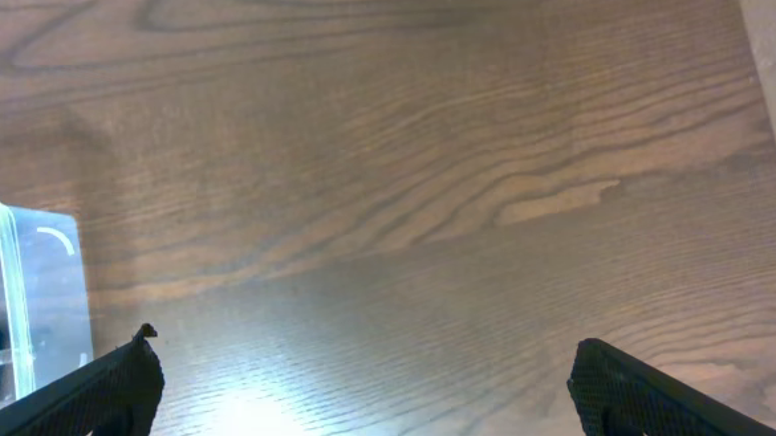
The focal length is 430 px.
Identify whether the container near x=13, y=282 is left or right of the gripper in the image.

left

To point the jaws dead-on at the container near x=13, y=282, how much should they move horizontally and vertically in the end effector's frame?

23.9 centimetres left, then 9.1 centimetres down

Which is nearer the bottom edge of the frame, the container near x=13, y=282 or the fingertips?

The fingertips

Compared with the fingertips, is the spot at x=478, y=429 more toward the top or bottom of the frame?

Bottom

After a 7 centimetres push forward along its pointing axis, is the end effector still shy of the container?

Yes

